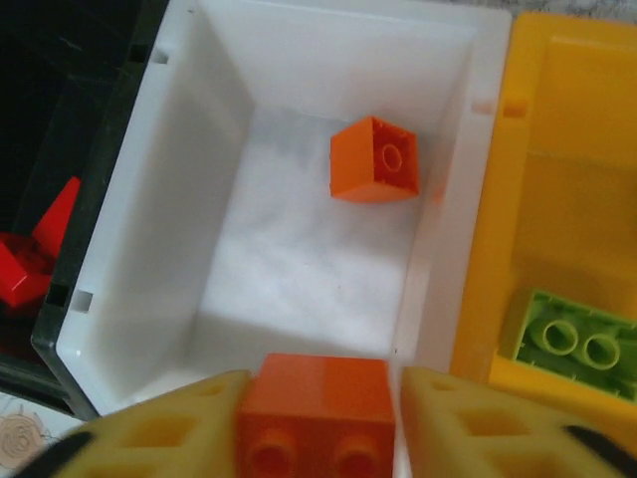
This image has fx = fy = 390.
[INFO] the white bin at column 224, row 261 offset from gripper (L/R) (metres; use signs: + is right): -0.05
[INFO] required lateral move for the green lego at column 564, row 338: right
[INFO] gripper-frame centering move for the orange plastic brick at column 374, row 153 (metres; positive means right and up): (0.02, 0.03)
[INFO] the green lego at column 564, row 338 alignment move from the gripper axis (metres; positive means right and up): (0.10, -0.03)
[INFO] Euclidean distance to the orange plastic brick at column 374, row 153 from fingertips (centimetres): 11
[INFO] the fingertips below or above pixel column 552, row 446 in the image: above
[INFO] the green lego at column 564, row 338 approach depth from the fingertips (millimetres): 52
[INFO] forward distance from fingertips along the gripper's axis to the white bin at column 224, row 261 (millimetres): 108
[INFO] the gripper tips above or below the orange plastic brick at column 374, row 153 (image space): below
